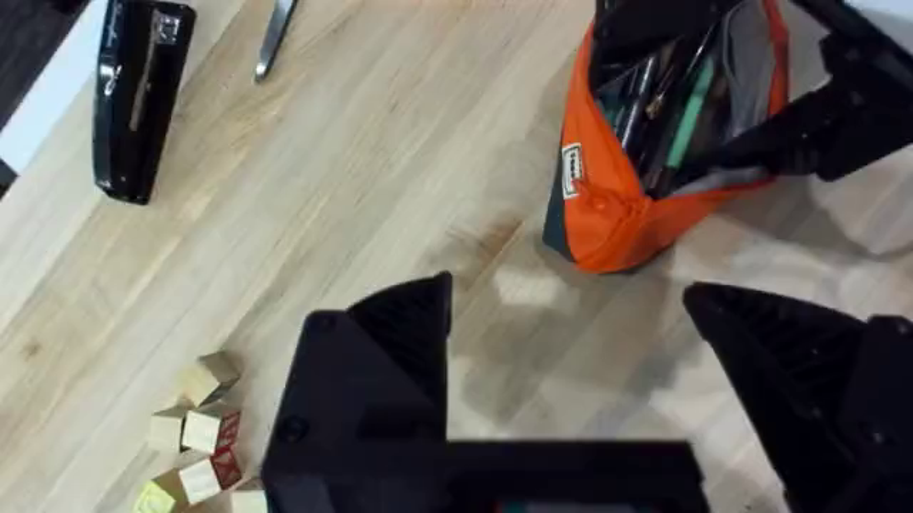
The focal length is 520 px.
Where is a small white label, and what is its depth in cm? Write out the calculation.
Pixel: (572, 151)
Opposite edges: (572, 144), (572, 197)
Apparent span = 197 − 144 = 53 px
Real span ≈ 3.6 cm
Depth = focal length × real span / apparent span = 520 × 3.6 / 53 = 35.3 cm
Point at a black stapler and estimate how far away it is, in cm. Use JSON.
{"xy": [147, 30], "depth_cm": 44.3}
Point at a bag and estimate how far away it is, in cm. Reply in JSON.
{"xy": [616, 220], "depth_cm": 32.6}
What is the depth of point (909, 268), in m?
0.369
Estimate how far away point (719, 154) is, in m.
0.327
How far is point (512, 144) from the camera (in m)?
0.422
